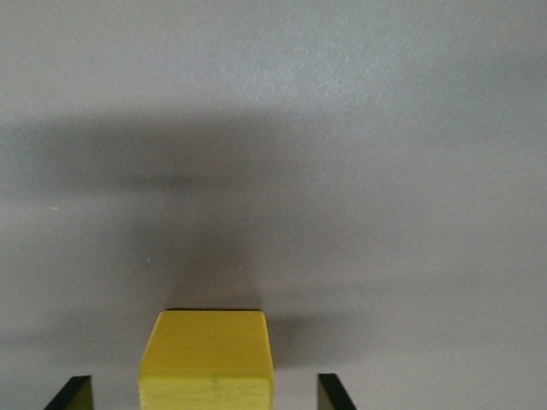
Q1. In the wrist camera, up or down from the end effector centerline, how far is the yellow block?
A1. Up by 0.016 meters.

